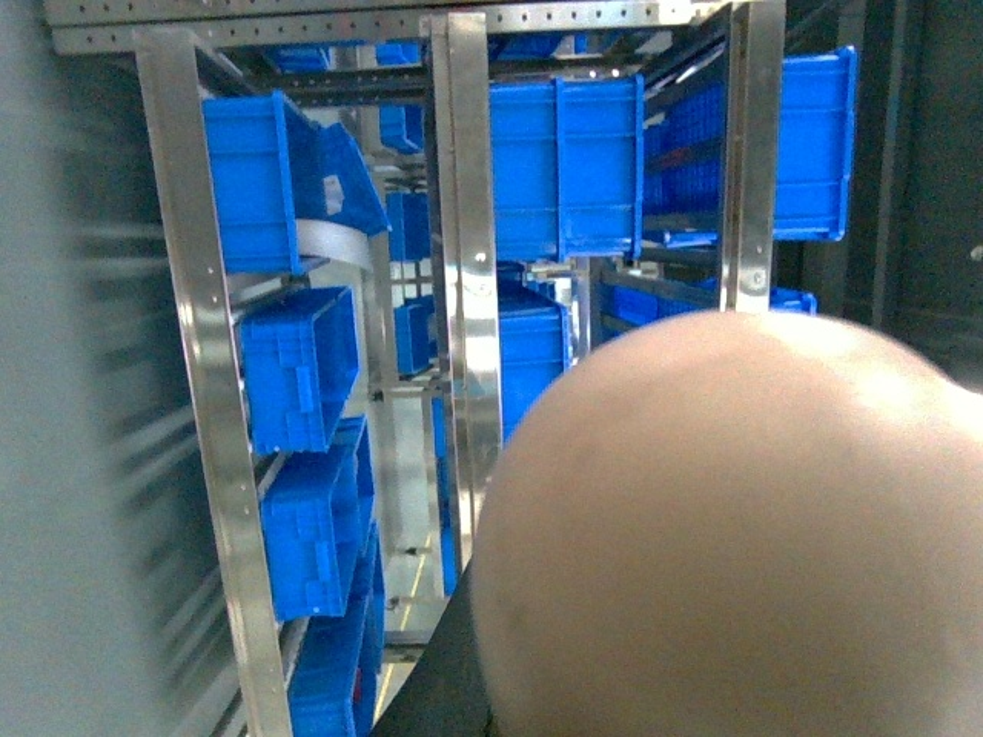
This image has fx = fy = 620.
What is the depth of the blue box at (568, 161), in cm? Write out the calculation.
Real span: about 31.6 cm
Edges: (565, 81), (572, 255)
Apparent span = sqrt((572 - 565)^2 + (255 - 81)^2) = 174 px
Depth = focal length * real span / apparent span = 620 * 31.6 / 174 = 112.6 cm
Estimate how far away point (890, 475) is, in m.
0.063
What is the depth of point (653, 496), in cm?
6.6
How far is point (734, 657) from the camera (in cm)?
6.0
